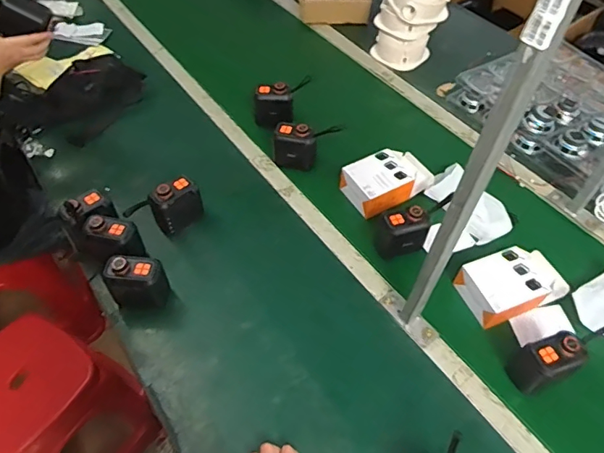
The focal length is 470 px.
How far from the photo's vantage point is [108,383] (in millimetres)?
1146

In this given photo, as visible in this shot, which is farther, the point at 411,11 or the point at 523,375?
the point at 411,11

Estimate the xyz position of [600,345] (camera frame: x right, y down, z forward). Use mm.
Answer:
(508, 203, 803)

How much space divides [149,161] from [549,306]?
2.923 ft

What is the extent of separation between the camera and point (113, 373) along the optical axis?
1.156m

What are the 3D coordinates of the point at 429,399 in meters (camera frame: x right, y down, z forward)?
(0.195, 0.265, 0.720)

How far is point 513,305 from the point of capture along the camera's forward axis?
30.26 inches

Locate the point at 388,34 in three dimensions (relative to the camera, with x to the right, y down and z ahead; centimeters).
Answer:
(23.0, -51.0, 124.8)

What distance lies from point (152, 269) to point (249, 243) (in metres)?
0.207

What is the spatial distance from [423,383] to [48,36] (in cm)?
99.6

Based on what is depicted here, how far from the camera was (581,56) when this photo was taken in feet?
4.039

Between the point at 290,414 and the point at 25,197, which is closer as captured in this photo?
the point at 290,414

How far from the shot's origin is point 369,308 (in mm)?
818

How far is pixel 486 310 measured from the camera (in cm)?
78.4

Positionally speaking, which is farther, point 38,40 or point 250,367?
point 38,40

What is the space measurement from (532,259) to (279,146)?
540mm

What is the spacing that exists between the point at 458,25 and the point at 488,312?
995 millimetres

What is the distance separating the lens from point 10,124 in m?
1.138

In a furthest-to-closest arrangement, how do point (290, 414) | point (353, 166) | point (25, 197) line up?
point (25, 197) → point (353, 166) → point (290, 414)

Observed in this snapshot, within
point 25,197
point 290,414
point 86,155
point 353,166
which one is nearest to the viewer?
point 290,414

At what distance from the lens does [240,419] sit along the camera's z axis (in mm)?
712

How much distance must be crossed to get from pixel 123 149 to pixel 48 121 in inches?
8.28

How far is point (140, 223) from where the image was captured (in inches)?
34.16
